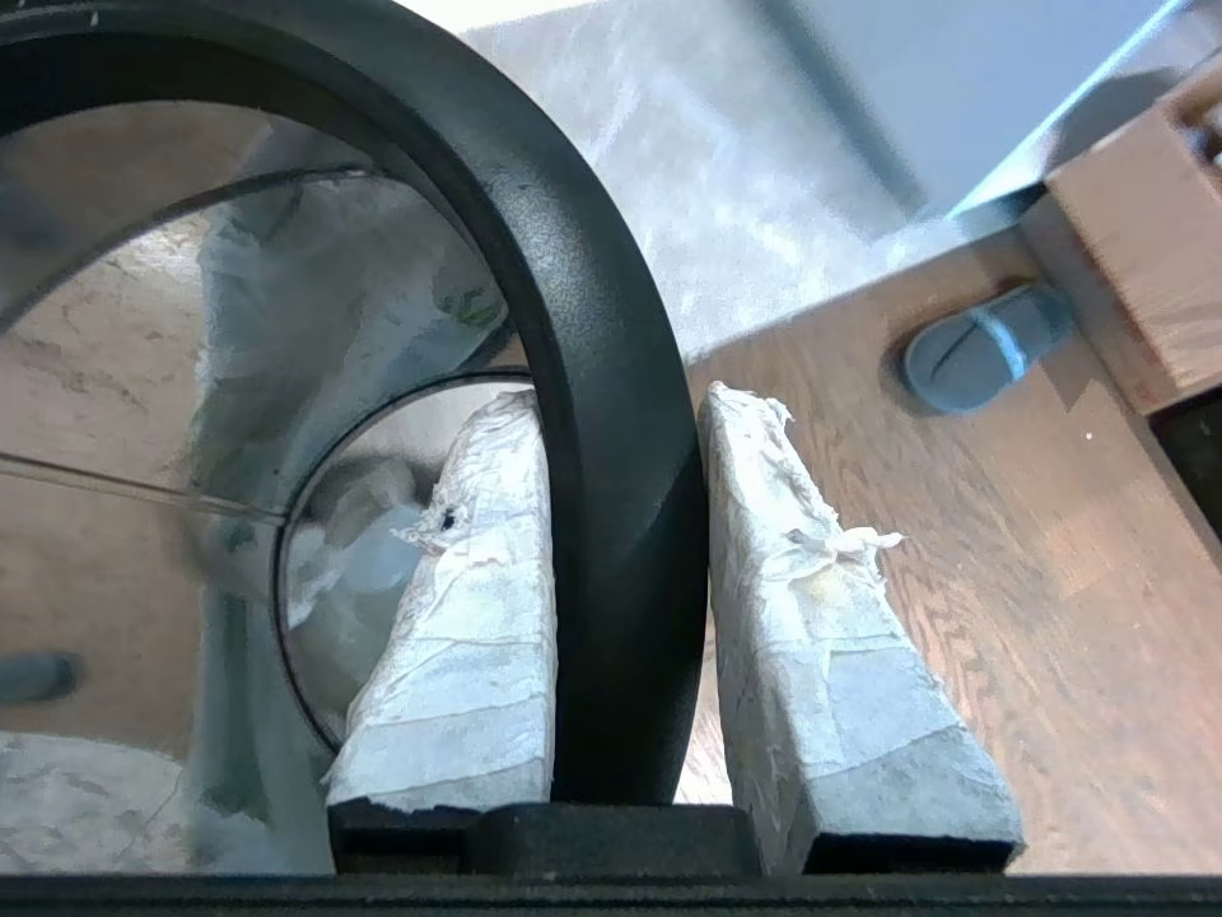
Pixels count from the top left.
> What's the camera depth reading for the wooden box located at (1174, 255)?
~91.6 centimeters
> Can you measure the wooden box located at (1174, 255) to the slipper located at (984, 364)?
~24.0 centimeters
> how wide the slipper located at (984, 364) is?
~10.2 centimeters
